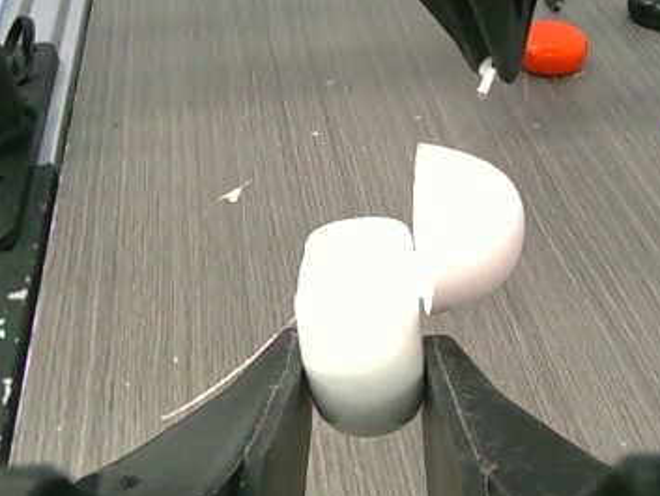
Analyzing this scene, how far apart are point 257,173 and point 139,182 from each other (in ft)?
0.220

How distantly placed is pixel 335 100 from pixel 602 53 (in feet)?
0.625

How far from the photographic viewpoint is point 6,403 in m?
0.326

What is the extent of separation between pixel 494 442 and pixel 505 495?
0.022 metres

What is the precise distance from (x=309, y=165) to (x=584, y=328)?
182 mm

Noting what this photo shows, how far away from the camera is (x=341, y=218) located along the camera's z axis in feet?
1.298

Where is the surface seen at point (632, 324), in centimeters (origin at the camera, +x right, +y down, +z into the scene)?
(14.2, 3.6, 33.5)

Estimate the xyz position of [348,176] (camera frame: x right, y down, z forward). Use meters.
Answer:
(0.011, -0.040, 0.420)

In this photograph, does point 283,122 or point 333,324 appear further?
point 283,122

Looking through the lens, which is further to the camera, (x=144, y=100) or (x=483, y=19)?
(x=144, y=100)

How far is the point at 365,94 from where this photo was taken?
476mm

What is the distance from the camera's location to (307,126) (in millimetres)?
456

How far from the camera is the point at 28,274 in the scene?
1.244 ft

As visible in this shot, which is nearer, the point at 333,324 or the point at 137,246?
the point at 333,324

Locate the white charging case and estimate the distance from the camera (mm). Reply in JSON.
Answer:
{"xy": [359, 304], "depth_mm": 117}

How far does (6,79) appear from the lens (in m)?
0.426

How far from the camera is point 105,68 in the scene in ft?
1.699

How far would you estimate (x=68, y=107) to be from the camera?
485 mm
